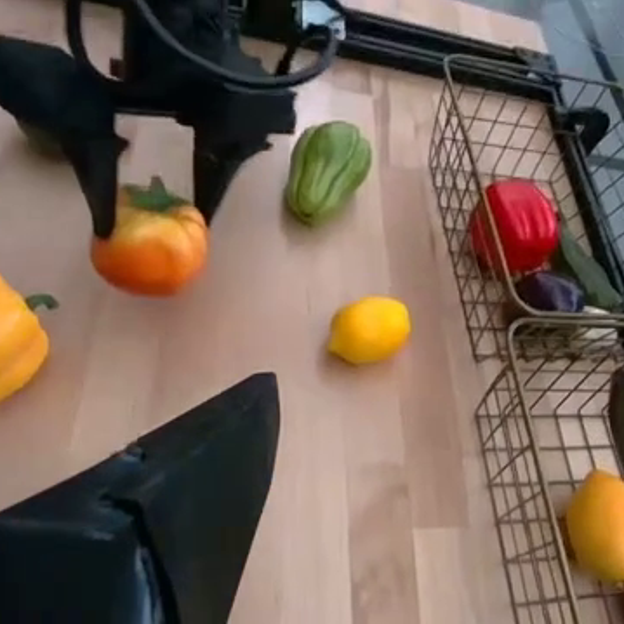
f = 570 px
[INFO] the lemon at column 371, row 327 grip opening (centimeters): 6
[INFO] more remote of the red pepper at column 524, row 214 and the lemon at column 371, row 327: red pepper
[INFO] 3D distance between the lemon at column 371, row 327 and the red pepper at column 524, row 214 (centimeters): 19
